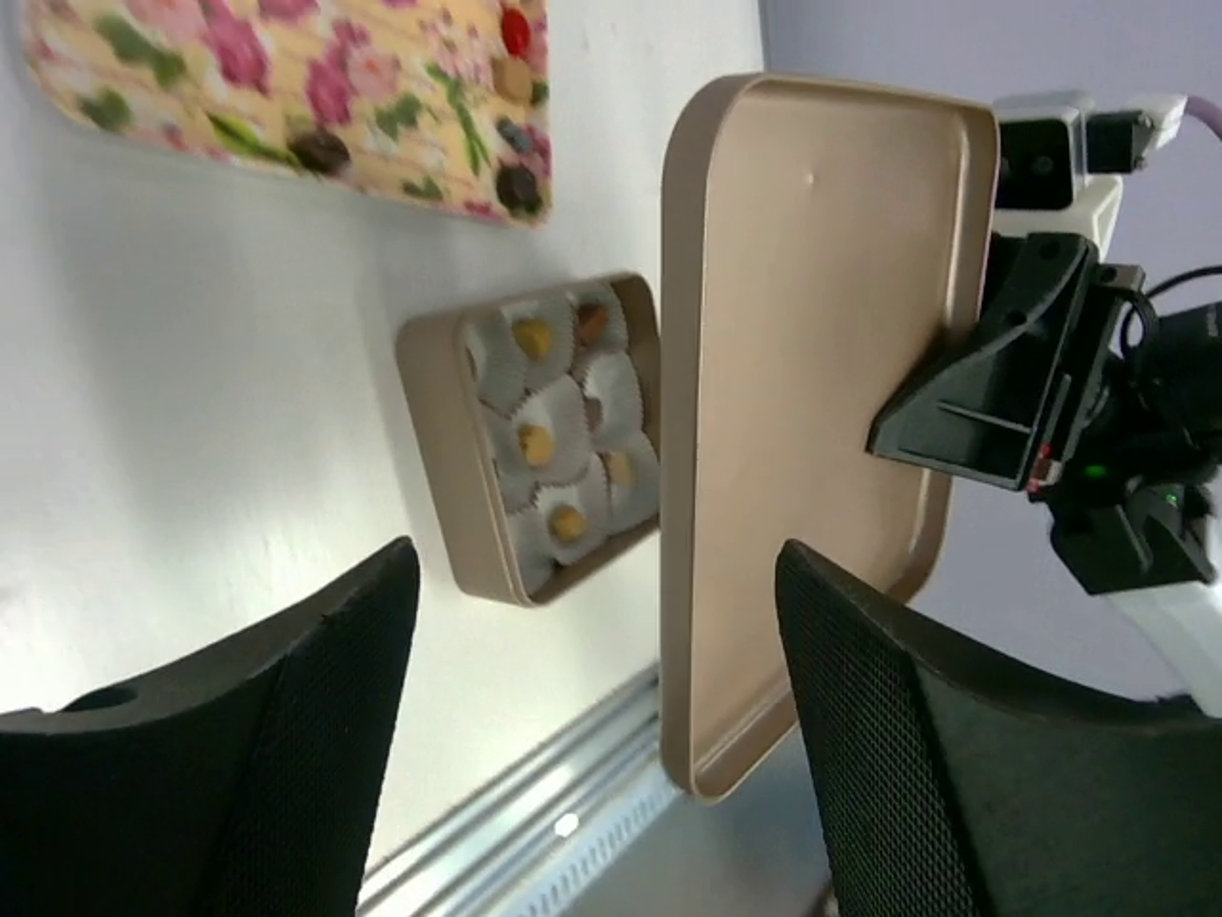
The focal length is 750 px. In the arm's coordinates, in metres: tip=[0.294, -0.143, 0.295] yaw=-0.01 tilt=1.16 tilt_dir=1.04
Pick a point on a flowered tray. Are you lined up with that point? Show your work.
Flowered tray: at (379, 96)
Spot straight below the gripper: (118, 520)
Error right in the picture ≈ 0.120 m
Error up in the picture ≈ 0.238 m
Picture right, in the arm's axes = (cos(yaw), sin(yaw)) = (cos(-0.01), sin(-0.01)) = (1.000, -0.010)
Picture up, in the arm's axes = (-sin(yaw), cos(yaw)) = (0.010, 1.000)
Move = error right × picture right + error up × picture up = 0.120 × (1.000, -0.010) + 0.238 × (0.010, 1.000) = (0.122, 0.237) m
Goal = tip + move = (0.294, -0.143) + (0.122, 0.237) = (0.416, 0.094) m
Length of the move = √(0.122² + 0.237²) = 0.267 m
Lined up (within 0.02 m)? 0.267 ≥ 0.02, so no
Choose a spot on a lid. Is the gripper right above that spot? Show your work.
Lid: at (829, 205)
Spot straight below the gripper: (118, 520)
Error right in the picture ≈ 0.090 m
Error up in the picture ≈ 0.095 m
Picture right, in the arm's axes = (cos(yaw), sin(yaw)) = (cos(-0.01), sin(-0.01)) = (1.000, -0.010)
Picture up, in the arm's axes = (-sin(yaw), cos(yaw)) = (0.010, 1.000)
Move = error right × picture right + error up × picture up = 0.090 × (1.000, -0.010) + 0.095 × (0.010, 1.000) = (0.091, 0.094) m
Goal = tip + move = (0.294, -0.143) + (0.091, 0.094) = (0.385, -0.049) m
Length of the move = √(0.091² + 0.094²) = 0.131 m
Lined up (within 0.02 m)? 0.131 ≥ 0.02, so no
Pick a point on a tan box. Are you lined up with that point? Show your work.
Tan box: at (440, 383)
Spot straight below the gripper: (118, 520)
Error right in the picture ≈ 0.147 m
Error up in the picture ≈ 0.074 m
Picture right, in the arm's axes = (cos(yaw), sin(yaw)) = (cos(-0.01), sin(-0.01)) = (1.000, -0.010)
Picture up, in the arm's axes = (-sin(yaw), cos(yaw)) = (0.010, 1.000)
Move = error right × picture right + error up × picture up = 0.147 × (1.000, -0.010) + 0.074 × (0.010, 1.000) = (0.148, 0.073) m
Goal = tip + move = (0.294, -0.143) + (0.148, 0.073) = (0.442, -0.070) m
Length of the move = √(0.148² + 0.073²) = 0.165 m
Lined up (within 0.02 m)? 0.165 ≥ 0.02, so no
